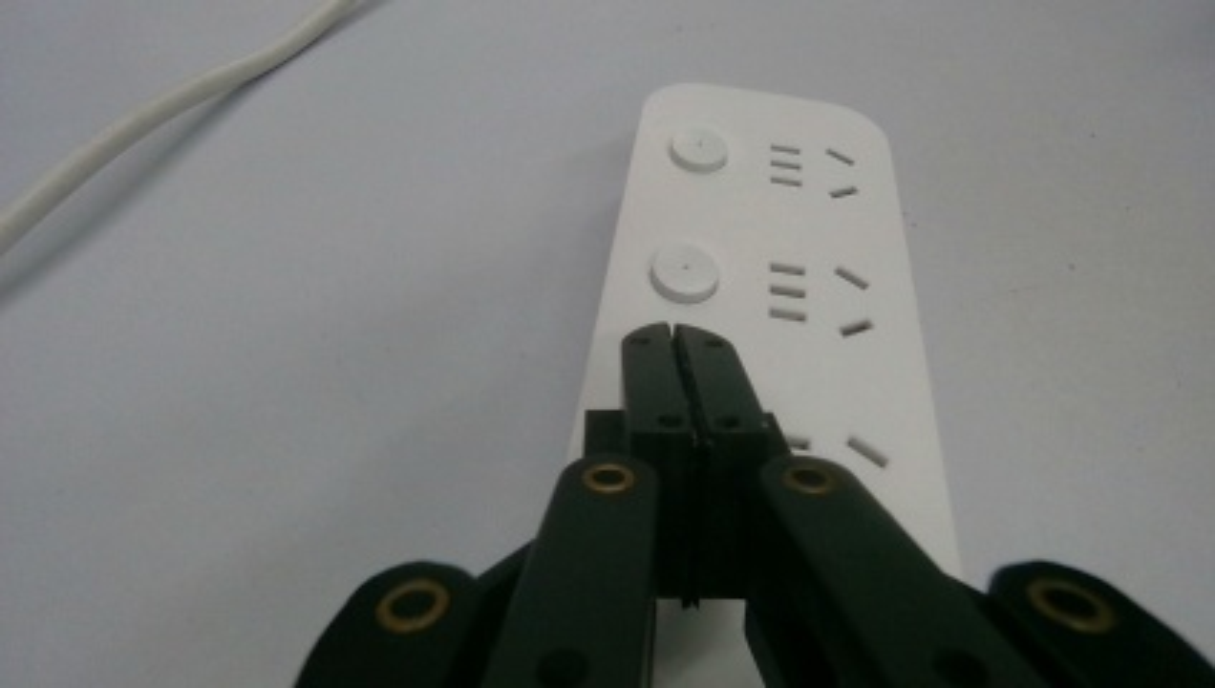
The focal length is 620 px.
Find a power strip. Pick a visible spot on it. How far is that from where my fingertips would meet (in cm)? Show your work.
Where the fingertips would meet: at (660, 385), depth ≈ 11.4 cm
Power strip: at (760, 247), depth ≈ 14.1 cm
Forward = object depth - fingertip depth = 14.1 - 11.4 = 2.7 cm
Right of the fingertips ≈ 2.5 cm
Down from the fingertips ≈ -2.9 cm
Distance = sqrt(forward^2 + right^2 + down^2) = sqrt(2.7^2 + 2.5^2 + (-2.9)^2) = 4.7 cm
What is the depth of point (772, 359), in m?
0.124
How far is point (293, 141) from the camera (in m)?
0.195
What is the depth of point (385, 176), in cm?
18.9
